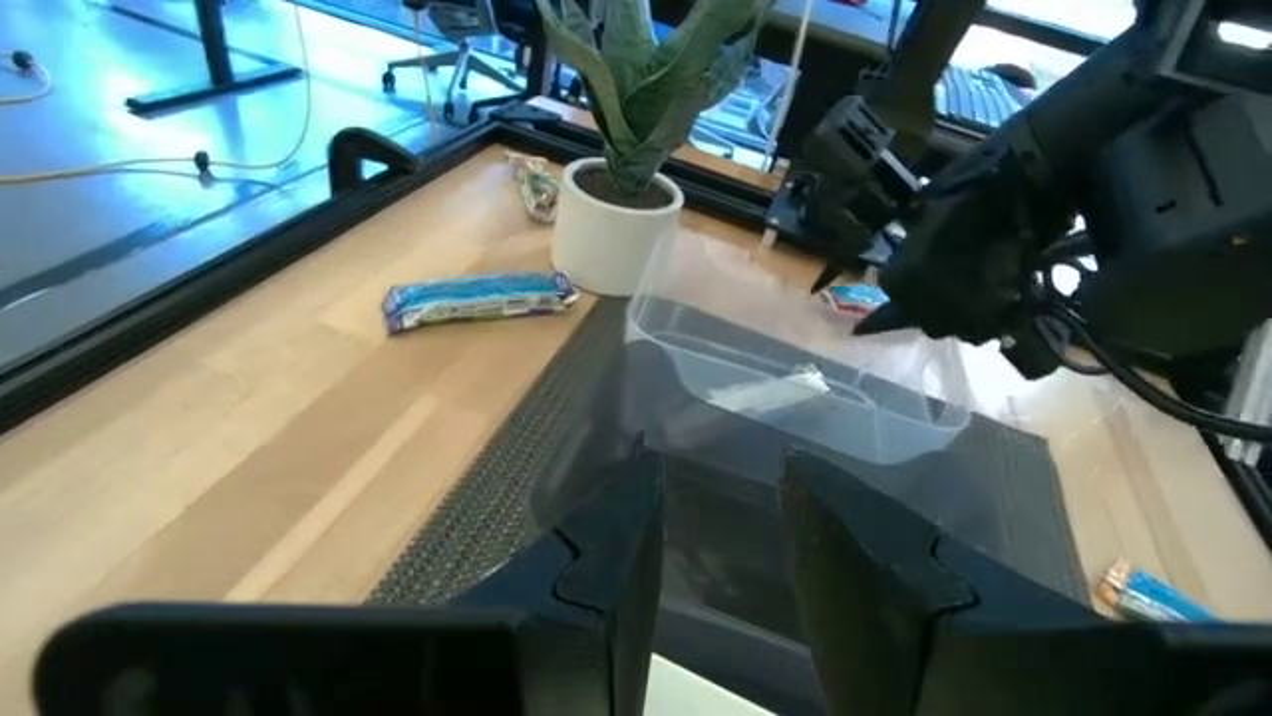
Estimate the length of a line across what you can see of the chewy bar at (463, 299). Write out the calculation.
Real size ≈ 13.5 cm
Opposite edges: (384, 310), (572, 286)
Size in pixels = √((572 - 384)² + (310 - 286)²) = 190 px
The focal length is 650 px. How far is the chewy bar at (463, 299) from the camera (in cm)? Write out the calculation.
Distance = focal length × real size / size in pixels = 650 × 13.5 / 190 = 46.2 cm
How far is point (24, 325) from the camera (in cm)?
146.4
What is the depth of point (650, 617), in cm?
8.8
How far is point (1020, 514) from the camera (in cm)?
42.5
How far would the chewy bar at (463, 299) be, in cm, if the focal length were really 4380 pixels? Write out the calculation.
Distance = focal length × real size / size in pixels = 4380 × 13.5 / 190 = 311.2 cm
